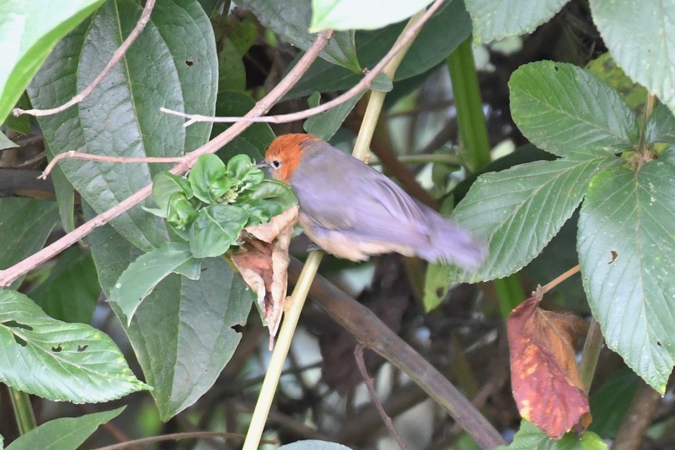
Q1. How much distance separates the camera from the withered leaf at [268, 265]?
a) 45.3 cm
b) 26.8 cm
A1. a

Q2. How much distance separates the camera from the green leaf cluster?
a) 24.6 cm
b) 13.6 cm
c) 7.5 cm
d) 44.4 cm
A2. d

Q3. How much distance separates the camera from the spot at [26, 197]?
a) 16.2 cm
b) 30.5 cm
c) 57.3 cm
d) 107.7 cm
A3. c

